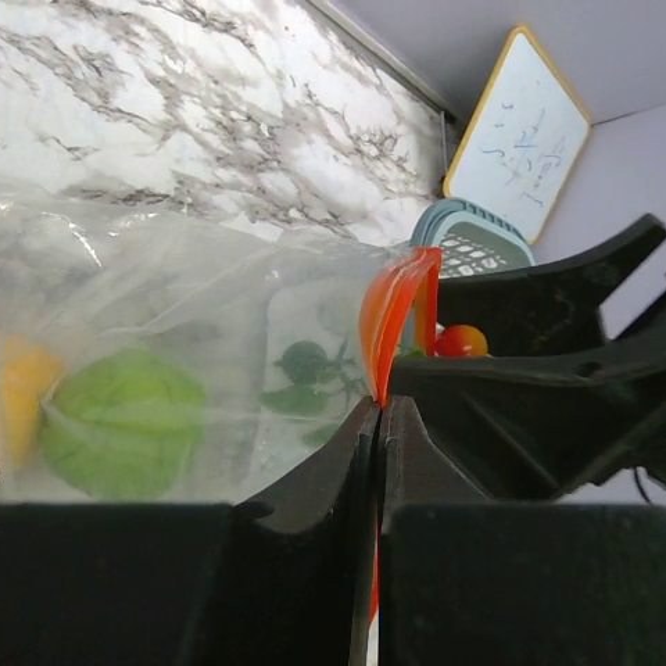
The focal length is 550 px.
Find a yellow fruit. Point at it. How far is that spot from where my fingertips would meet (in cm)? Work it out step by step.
Where the fingertips would meet: pixel (383, 408), depth ≈ 14.9 cm
Yellow fruit: pixel (9, 371), depth ≈ 26.8 cm
Ahead = object depth - fingertip depth = 26.8 - 14.9 = 11.9 cm
Right of the fingertips ≈ -19.3 cm
Down from the fingertips ≈ -0.3 cm
Total distance = sqrt(ahead^2 + right^2 + down^2) = sqrt(11.9^2 + (-19.3)^2 + (-0.3)^2) = 22.7 cm
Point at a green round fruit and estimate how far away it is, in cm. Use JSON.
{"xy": [122, 429], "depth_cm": 27.4}
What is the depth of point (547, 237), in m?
0.899
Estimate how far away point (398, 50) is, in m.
0.646
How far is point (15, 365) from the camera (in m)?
0.270
